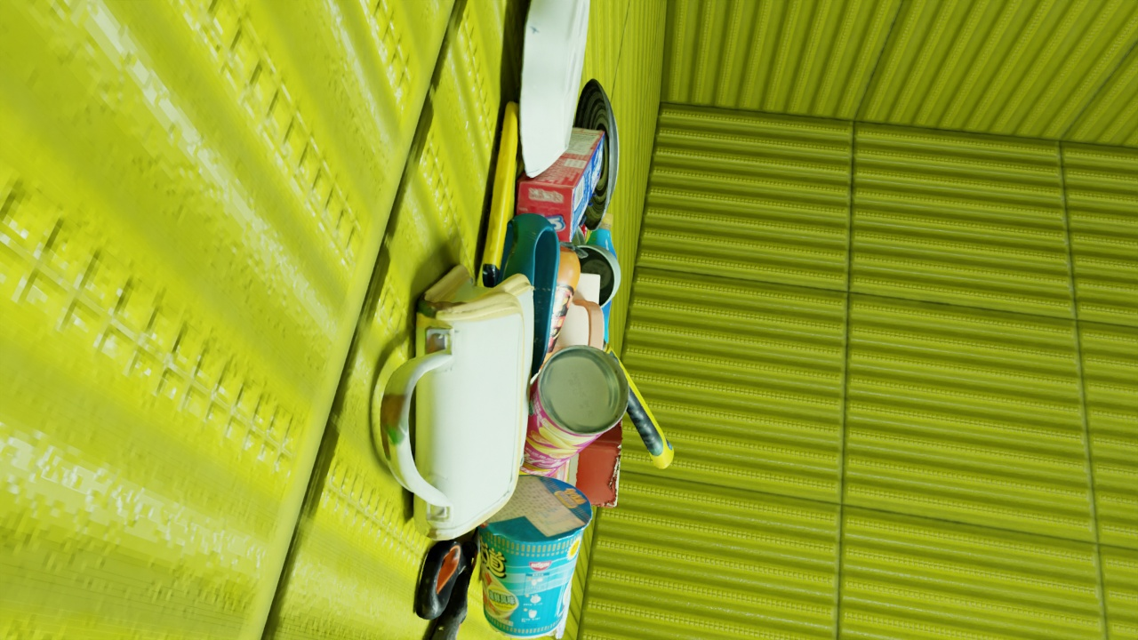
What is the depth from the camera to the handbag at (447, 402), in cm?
52.2
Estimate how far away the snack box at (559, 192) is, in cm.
82.3
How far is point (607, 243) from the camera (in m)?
1.222
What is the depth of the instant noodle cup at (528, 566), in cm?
68.8
